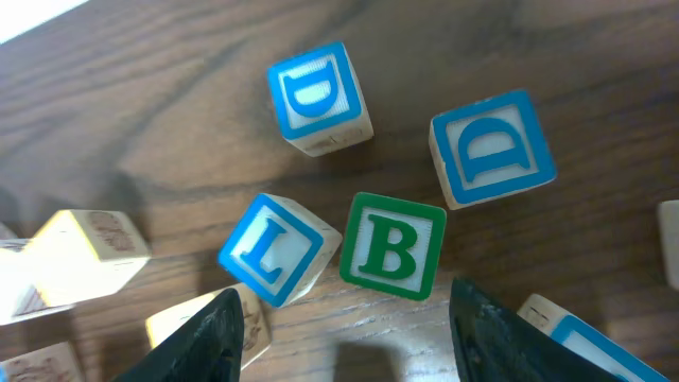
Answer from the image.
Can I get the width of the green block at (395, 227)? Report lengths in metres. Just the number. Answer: 0.030
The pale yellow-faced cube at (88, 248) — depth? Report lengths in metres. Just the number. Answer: 0.139
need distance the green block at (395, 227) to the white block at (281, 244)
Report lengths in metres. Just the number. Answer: 0.039
